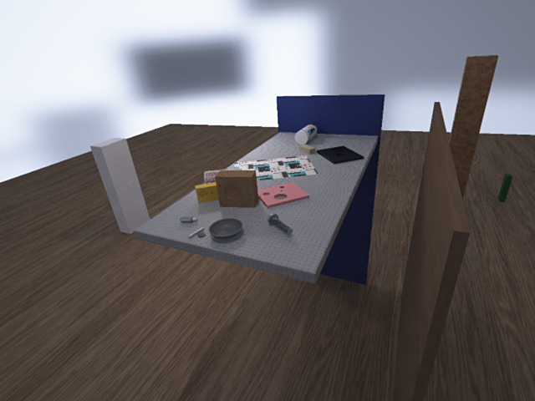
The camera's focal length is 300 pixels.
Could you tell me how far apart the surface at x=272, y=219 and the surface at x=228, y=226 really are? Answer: 114 mm.
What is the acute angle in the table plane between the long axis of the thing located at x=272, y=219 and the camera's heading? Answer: 30 deg.
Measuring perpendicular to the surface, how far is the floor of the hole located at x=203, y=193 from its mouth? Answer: 9 mm.
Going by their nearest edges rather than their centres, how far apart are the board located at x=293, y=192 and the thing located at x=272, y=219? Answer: 79 mm.
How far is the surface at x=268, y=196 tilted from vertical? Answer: 87 deg.
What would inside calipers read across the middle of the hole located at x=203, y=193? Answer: 25 mm.
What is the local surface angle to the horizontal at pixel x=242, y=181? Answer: 90 deg.
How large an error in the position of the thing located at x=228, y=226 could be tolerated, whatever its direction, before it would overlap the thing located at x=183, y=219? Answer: 69 mm.
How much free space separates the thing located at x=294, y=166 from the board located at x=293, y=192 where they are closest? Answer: 63 mm.
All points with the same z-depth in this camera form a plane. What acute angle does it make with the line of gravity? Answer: 27 deg.
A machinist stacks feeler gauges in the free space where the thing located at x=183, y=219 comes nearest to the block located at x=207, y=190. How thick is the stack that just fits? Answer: 101 mm.
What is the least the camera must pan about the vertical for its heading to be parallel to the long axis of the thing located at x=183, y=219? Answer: 80 deg.
